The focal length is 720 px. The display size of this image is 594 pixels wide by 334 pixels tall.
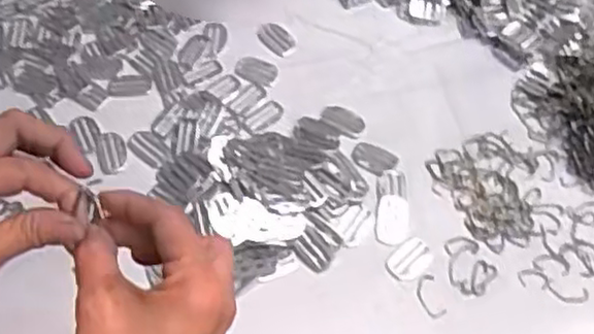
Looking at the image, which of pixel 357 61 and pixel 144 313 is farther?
pixel 357 61

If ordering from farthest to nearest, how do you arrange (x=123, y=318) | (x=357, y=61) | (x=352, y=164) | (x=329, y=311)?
1. (x=357, y=61)
2. (x=352, y=164)
3. (x=329, y=311)
4. (x=123, y=318)

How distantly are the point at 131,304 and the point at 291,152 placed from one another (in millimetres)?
422

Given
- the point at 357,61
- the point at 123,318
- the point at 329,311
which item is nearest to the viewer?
the point at 123,318

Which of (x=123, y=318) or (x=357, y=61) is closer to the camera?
(x=123, y=318)

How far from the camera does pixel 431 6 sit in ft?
2.805

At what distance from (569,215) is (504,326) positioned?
140 mm

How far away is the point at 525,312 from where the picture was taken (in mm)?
661

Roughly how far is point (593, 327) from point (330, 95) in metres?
0.346

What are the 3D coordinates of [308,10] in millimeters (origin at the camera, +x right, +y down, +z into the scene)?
(15, -192, 868)

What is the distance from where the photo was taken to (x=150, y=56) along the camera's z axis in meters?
0.801

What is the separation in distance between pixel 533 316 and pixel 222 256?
400 millimetres

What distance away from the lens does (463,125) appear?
767 millimetres

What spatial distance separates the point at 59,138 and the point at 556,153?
552 millimetres

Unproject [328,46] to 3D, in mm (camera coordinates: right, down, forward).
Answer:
(36, -139, 819)

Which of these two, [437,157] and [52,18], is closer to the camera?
[437,157]

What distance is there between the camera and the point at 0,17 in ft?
2.703

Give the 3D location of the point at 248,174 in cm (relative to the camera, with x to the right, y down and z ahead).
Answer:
(-4.8, 0.7, 70.3)

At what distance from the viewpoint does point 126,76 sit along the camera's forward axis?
78.0 cm

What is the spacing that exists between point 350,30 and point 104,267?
0.570 metres

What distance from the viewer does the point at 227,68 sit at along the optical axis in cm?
80.0

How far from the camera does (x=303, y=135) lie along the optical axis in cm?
75.0

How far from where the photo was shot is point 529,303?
66.7 cm
